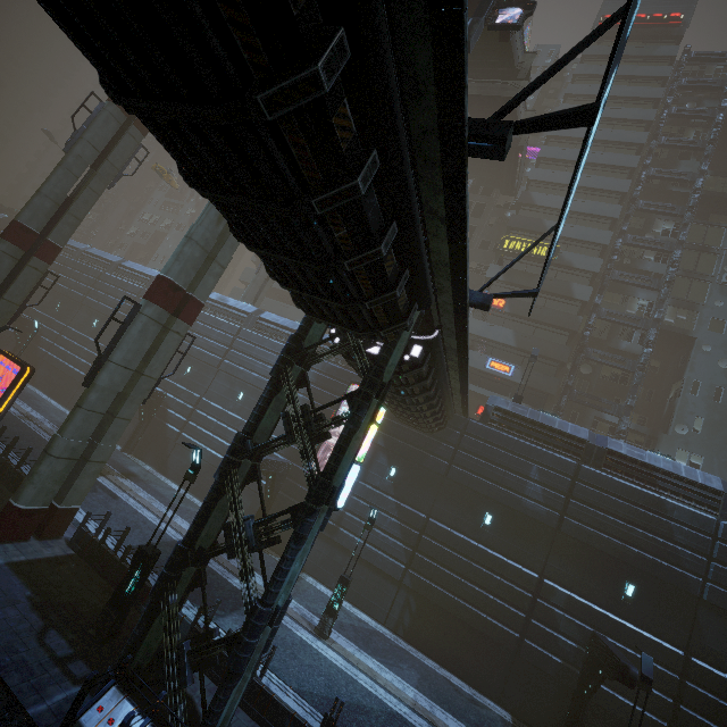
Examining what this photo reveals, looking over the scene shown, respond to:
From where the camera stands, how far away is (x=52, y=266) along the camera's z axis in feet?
122

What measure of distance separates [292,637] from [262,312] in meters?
22.0

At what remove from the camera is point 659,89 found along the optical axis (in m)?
36.7

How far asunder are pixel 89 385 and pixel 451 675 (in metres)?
20.3

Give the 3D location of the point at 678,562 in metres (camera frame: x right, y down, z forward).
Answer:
(14.44, 9.13, 16.66)

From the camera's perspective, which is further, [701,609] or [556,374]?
[556,374]

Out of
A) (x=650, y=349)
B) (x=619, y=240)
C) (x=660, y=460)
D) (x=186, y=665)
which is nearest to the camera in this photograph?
(x=186, y=665)

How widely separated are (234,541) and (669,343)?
40.0 meters

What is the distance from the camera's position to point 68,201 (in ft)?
62.0

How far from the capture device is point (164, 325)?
1464 cm

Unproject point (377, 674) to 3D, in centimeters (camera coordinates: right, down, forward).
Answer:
(57, 1247, 1459)

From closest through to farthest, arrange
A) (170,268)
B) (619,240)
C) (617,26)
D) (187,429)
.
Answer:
(170,268) → (187,429) → (619,240) → (617,26)

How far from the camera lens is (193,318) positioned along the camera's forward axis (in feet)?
50.0

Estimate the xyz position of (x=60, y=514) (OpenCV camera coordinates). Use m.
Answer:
(-10.89, 5.41, 13.07)

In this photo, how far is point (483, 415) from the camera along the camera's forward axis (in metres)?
21.6

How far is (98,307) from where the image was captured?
33.3 meters

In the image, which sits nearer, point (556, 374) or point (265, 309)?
point (556, 374)

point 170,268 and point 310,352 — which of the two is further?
point 170,268

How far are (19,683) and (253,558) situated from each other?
40.2 feet

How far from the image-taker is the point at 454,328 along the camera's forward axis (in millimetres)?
10938

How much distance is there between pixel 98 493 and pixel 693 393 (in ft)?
138

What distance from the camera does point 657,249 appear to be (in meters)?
32.5

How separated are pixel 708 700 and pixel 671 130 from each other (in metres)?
48.4
